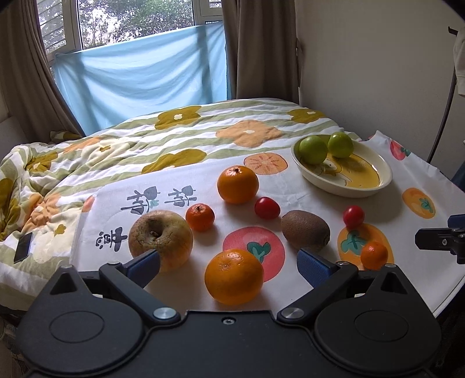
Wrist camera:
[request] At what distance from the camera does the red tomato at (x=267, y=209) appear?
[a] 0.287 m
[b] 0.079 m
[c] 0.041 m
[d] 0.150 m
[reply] [a] 0.287 m
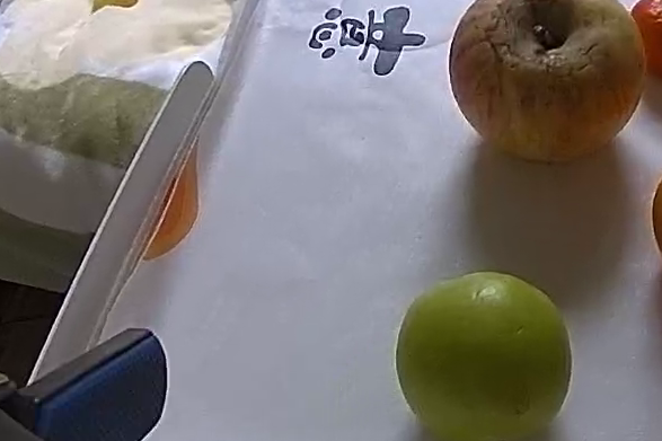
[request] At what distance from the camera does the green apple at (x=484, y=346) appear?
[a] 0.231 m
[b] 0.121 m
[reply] [a] 0.231 m
